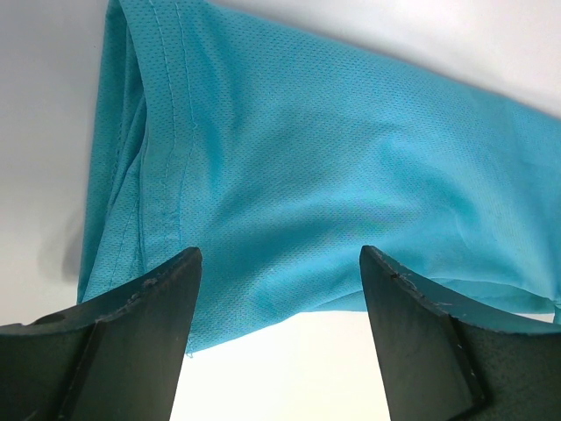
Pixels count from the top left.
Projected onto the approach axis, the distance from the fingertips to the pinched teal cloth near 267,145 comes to 48 millimeters.
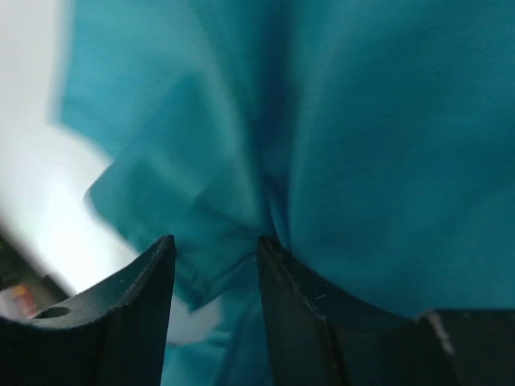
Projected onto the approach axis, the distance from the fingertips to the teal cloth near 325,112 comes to 6 millimeters.
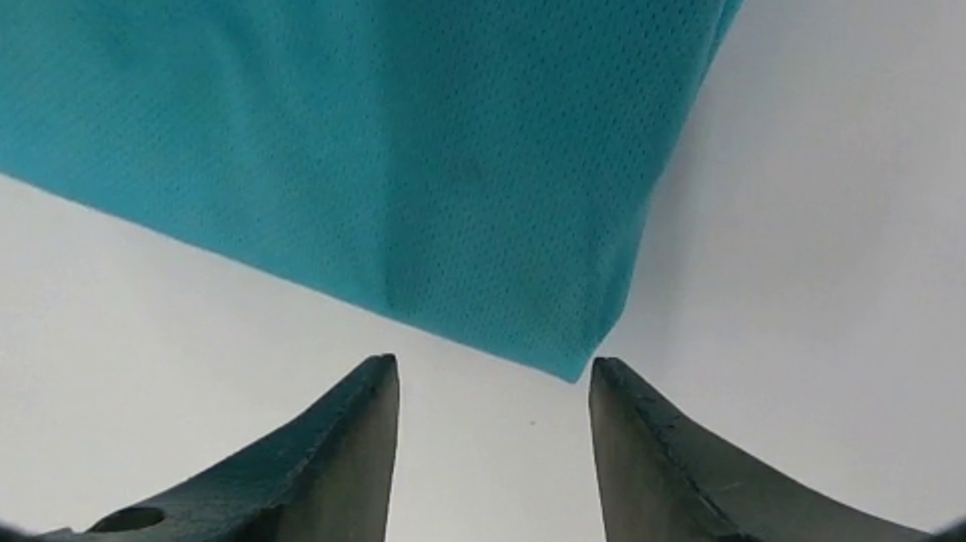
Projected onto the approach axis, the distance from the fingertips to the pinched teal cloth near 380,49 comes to 27 millimeters.
